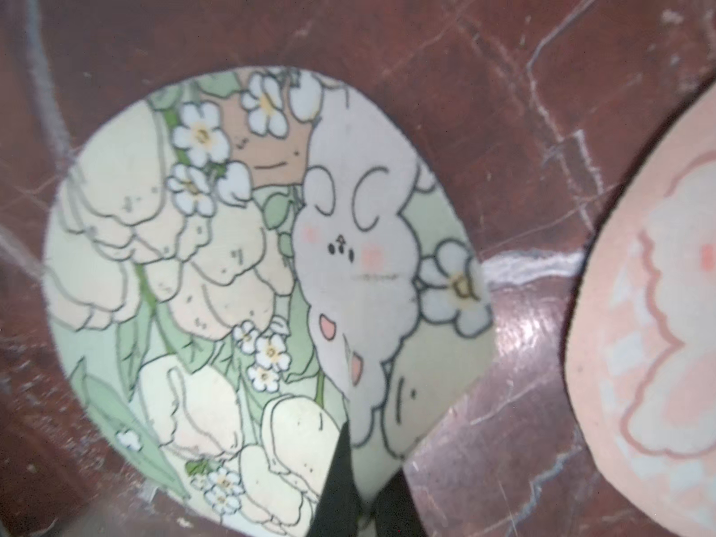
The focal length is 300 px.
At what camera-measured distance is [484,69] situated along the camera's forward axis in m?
0.078

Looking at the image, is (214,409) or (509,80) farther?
(214,409)

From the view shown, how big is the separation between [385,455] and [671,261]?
94mm

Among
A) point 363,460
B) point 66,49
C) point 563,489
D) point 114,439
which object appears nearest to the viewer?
point 363,460

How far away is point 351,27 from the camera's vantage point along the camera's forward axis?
8.0cm

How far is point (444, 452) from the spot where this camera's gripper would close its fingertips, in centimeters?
4.1

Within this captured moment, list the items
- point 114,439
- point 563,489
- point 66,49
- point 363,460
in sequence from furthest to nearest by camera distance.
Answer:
point 114,439, point 563,489, point 66,49, point 363,460

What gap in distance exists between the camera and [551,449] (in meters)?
0.110

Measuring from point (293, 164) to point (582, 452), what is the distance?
13.7 cm

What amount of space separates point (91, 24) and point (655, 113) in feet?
0.521

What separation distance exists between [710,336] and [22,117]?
0.744 feet

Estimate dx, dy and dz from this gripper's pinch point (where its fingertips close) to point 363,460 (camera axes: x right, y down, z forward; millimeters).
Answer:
(-1, -9, -27)

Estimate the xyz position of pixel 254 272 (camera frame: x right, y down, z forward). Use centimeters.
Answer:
(-3.5, 0.1, 10.2)

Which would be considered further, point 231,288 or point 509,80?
point 231,288

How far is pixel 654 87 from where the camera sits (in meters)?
0.074

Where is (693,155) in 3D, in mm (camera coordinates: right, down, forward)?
(87, -27, 76)

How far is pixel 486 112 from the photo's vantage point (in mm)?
81

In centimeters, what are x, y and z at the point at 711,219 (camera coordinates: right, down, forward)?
(9.5, -1.2, 8.0)

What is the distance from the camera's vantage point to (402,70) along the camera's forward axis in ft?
0.266

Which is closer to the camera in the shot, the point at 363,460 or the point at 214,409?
the point at 363,460

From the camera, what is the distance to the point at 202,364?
0.385ft

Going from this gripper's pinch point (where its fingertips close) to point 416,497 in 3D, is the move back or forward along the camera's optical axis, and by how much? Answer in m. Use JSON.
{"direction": "forward", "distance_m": 0.030}

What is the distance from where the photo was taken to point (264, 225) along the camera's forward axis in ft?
0.316

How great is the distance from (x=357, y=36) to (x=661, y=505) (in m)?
0.178

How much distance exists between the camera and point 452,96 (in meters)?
0.081

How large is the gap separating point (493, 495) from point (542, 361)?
59 mm

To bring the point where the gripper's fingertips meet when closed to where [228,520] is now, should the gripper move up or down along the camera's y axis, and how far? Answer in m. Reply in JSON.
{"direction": "down", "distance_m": 0.059}
